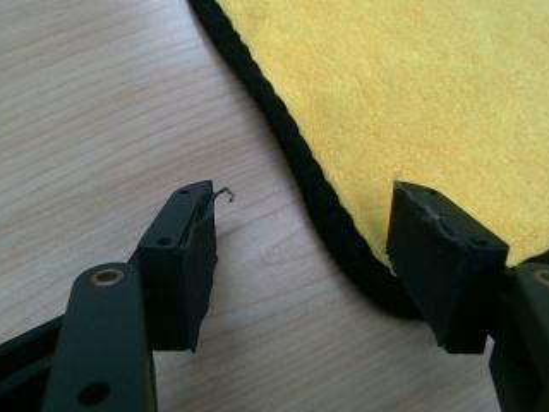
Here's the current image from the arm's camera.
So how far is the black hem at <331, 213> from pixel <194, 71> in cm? Straight line: 7.7 cm.
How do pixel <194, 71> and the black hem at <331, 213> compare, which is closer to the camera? The black hem at <331, 213>, by the look of it.
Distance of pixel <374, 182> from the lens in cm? 12.3 cm from the camera.
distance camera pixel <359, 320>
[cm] Pixel <359, 320> sits about 10.3 cm away.
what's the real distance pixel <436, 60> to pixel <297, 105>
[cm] It's about 6.1 cm.
